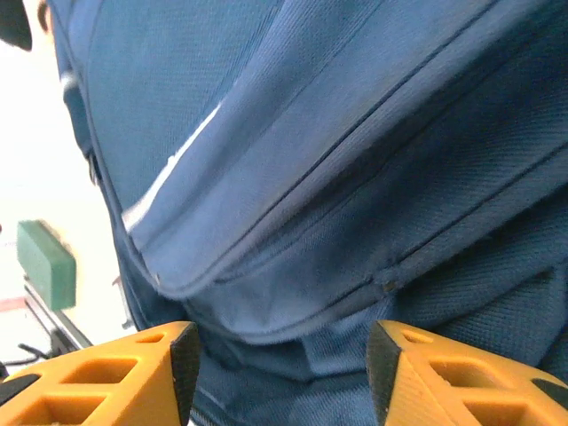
- between the spot at <487, 342> and the spot at <64, 145> which is further from camera
- The spot at <64, 145> is further away.
- What depth does the camera see the spot at <518, 356> at? No need to be exact.
- Maybe 8 cm.
- Depth check: is the spot at <516, 273> in front of the spot at <63, 338> from the camera's point of view?
- yes
